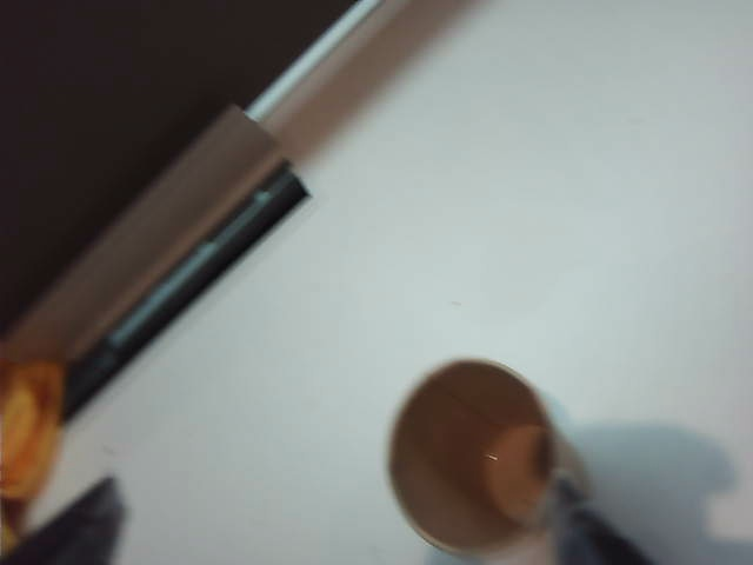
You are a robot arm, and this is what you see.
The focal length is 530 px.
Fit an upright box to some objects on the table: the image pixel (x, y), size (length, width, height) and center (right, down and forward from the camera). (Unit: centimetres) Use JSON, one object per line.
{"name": "brown paper cup", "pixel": [474, 451], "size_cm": [7.3, 5.1, 9.2], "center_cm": [5.4, 8.6, 25.4]}

